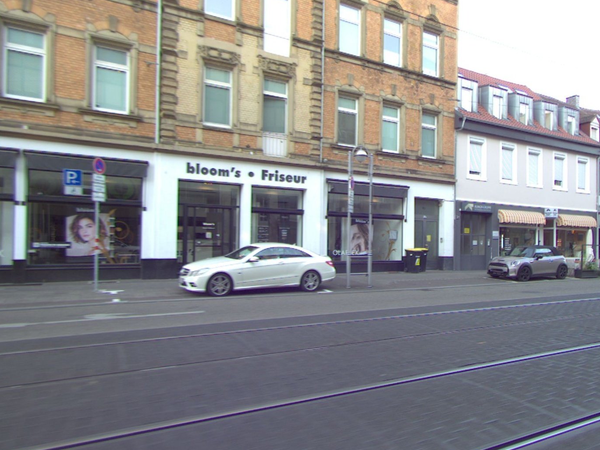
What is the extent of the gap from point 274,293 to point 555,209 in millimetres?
19504

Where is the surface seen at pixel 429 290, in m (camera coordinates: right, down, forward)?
(4.03, 1.95, 13.06)

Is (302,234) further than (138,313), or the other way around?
(302,234)

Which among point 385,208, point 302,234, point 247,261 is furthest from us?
point 385,208

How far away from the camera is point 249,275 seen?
40.1 ft

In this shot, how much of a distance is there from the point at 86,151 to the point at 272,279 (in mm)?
7240

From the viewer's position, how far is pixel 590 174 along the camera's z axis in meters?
25.9

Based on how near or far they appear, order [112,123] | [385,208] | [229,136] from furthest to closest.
[385,208] → [229,136] → [112,123]

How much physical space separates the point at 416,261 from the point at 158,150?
1140cm

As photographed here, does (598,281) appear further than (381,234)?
No

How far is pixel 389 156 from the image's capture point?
63.4 feet

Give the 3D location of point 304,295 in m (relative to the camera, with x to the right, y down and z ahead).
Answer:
(0.16, 1.87, 11.98)

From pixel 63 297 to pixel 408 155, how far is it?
1467cm

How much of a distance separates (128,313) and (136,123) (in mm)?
8183

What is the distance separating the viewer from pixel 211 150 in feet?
51.4

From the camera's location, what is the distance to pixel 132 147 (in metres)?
15.0

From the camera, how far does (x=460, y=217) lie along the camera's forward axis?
70.7 feet

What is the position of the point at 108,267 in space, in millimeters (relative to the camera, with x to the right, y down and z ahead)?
(-6147, 1350, 14684)

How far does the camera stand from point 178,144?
15.2m

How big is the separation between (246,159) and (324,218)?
4.00 meters

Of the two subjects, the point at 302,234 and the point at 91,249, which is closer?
the point at 91,249

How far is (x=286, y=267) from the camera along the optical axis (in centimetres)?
1274

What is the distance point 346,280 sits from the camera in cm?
1399
